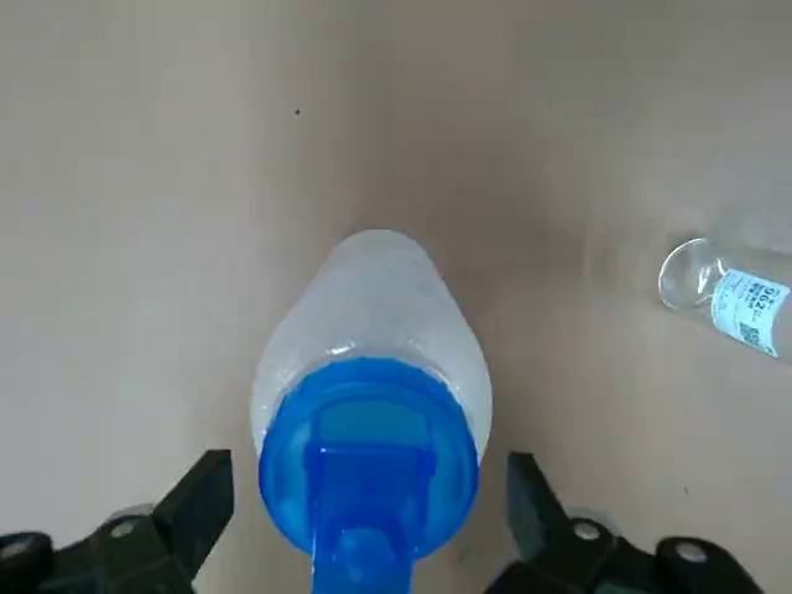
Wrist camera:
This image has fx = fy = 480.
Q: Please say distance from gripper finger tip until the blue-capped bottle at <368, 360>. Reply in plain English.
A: Measured at the fingertips, my distance to the blue-capped bottle at <368, 360> is 0.041m.
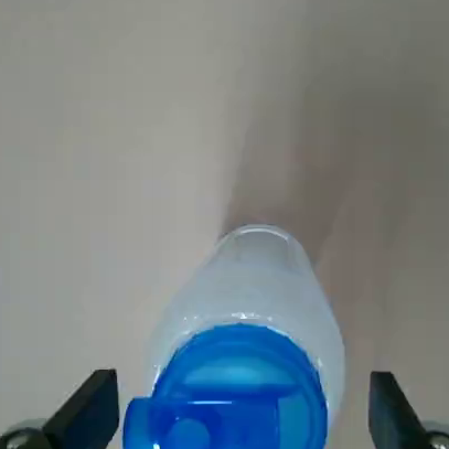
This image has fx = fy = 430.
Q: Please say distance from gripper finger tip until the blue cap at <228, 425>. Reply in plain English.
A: Measured at the fingertips, my distance to the blue cap at <228, 425> is 0.019m.
